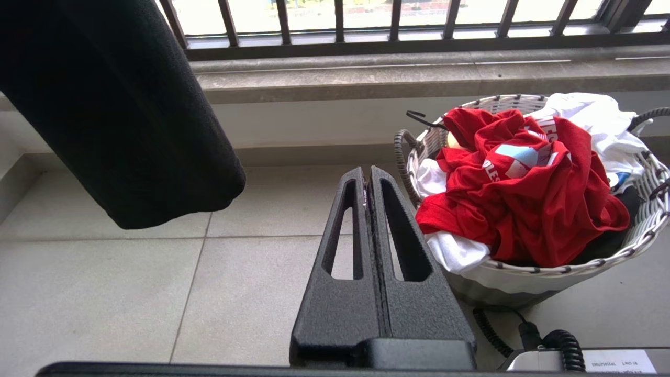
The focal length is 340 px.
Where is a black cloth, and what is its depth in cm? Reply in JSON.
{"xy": [603, 246], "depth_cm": 45.6}
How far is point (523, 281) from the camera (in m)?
0.455
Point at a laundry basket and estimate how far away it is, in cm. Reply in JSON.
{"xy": [499, 283], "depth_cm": 48.8}
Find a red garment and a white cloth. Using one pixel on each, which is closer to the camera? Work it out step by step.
Red garment: pixel (526, 202), depth ~ 41.7 cm
White cloth: pixel (587, 109), depth ~ 56.2 cm
Compare the depths: 41.7 < 56.2
Answer: red garment
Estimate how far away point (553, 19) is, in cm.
79.7
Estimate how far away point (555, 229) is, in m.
0.417
